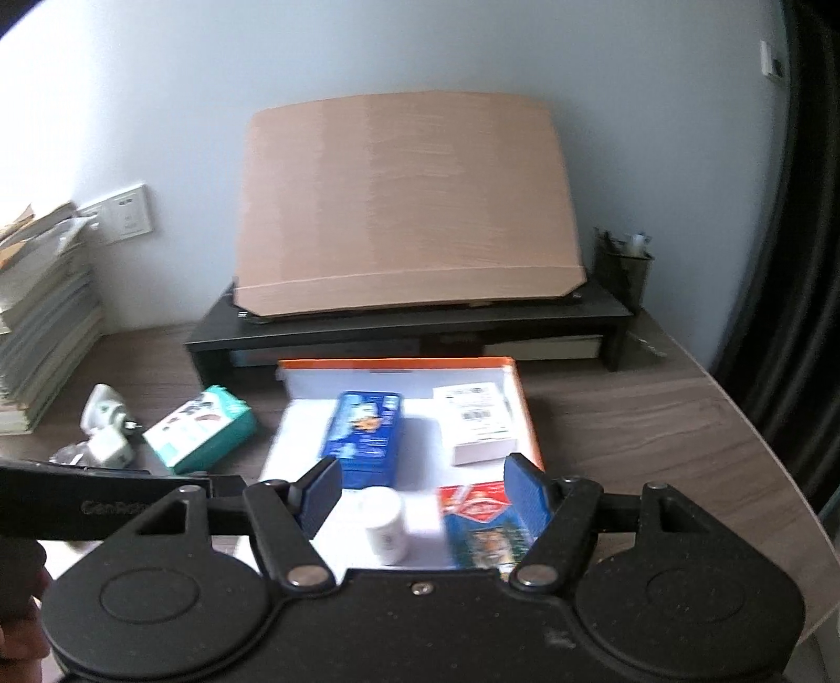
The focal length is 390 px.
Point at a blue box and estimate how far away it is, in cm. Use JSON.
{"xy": [365, 439], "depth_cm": 30.9}
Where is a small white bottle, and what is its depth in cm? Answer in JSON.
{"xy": [386, 523], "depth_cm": 21.9}
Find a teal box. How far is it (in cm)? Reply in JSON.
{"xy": [202, 434], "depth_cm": 32.0}
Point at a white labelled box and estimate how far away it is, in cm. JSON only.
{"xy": [478, 423], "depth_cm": 32.9}
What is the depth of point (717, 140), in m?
0.45
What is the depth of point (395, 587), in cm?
5.4
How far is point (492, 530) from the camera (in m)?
0.25
